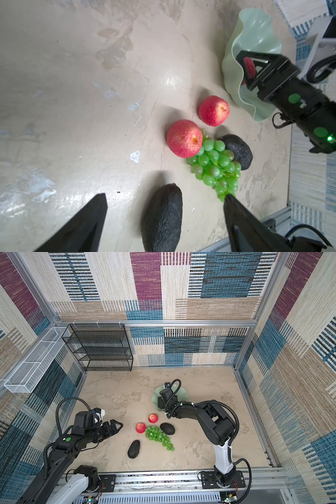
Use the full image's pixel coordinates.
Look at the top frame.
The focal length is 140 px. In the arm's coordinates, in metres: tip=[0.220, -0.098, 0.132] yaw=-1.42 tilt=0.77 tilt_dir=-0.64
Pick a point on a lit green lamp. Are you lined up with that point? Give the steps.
Lit green lamp: pixel (329, 138)
Where the gripper would land if lowered straight down: (112, 165)
Error right in the image ≈ 0.263 m
Error up in the image ≈ 0.032 m
Image right, in the arm's axes = (cos(yaw), sin(yaw)) = (cos(-1.42), sin(-1.42)) = (0.150, -0.989)
Image up, in the arm's axes = (-sin(yaw), cos(yaw)) = (0.989, 0.150)
Move = error right × image right + error up × image up = 0.263 × (0.150, -0.989) + 0.032 × (0.989, 0.150) = (0.071, -0.255) m
Target = tip + move = (0.220, -0.098) + (0.071, -0.255) = (0.291, -0.353) m
Length of the move = √(0.071² + (-0.255)²) = 0.265 m
Lined up (within 0.02 m)? 0.265 ≥ 0.02, so no
